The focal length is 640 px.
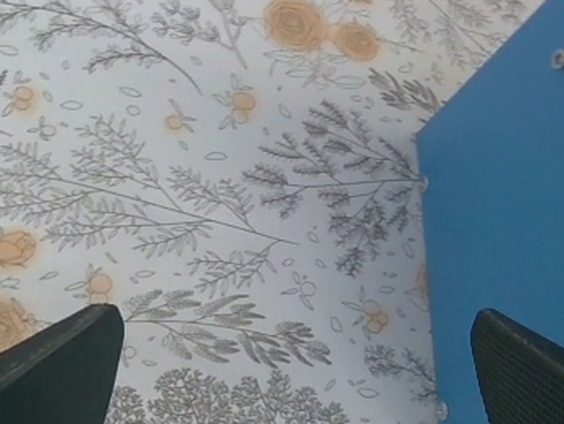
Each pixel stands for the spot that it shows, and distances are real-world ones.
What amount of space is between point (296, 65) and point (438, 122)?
0.09m

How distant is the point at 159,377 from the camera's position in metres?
0.30

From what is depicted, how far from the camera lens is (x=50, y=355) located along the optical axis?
0.363ft

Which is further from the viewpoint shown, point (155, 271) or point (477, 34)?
point (477, 34)

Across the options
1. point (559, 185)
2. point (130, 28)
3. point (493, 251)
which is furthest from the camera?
point (130, 28)

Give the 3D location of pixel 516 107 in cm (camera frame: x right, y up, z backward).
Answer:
(10.6, 4.7, -28.6)

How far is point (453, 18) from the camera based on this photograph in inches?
16.79

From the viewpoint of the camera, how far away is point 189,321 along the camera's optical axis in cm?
31.7

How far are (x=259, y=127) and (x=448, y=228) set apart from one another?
0.392 ft

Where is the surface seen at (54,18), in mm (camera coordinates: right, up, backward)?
(-125, 106, -355)

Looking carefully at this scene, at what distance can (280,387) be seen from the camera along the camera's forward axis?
316 millimetres

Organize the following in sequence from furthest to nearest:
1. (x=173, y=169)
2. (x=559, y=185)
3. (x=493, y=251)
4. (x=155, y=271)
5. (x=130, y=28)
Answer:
(x=130, y=28) → (x=173, y=169) → (x=155, y=271) → (x=493, y=251) → (x=559, y=185)

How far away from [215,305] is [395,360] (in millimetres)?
101

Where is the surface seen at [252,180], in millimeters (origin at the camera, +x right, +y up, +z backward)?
(-16, 17, -351)

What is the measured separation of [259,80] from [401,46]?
0.328 feet

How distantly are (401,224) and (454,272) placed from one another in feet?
0.16

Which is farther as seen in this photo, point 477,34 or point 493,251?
point 477,34

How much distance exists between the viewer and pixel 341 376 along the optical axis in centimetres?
32.6

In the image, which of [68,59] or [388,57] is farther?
[388,57]

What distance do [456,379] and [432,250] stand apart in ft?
0.24

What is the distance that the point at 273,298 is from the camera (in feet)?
1.09

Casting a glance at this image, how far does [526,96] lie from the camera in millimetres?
279

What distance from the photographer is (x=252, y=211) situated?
34.5 cm
